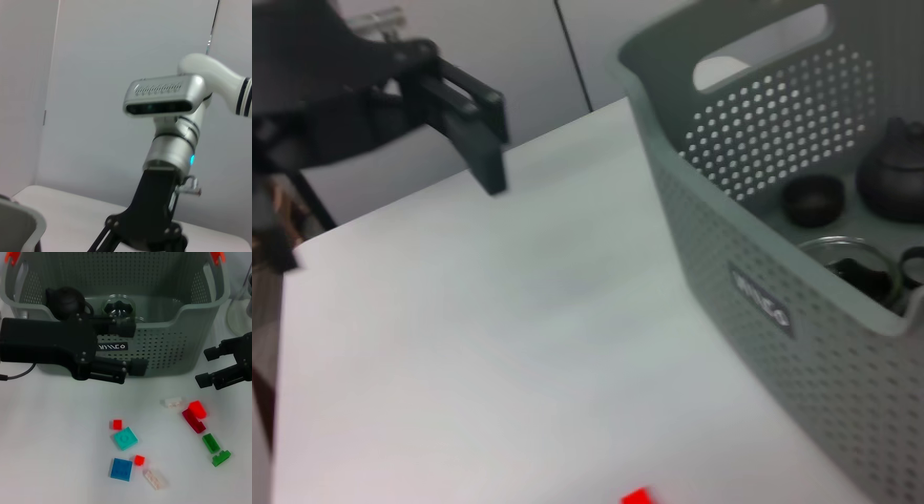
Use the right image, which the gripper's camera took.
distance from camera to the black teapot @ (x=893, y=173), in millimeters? Approximately 463 millimeters
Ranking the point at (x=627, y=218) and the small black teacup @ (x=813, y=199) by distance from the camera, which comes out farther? The point at (x=627, y=218)
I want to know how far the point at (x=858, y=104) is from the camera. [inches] Approximately 19.5 inches
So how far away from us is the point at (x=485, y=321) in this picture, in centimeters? Approximately 53.9 centimeters
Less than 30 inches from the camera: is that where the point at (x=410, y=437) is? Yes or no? Yes
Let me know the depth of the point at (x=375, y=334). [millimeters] Approximately 571 millimeters
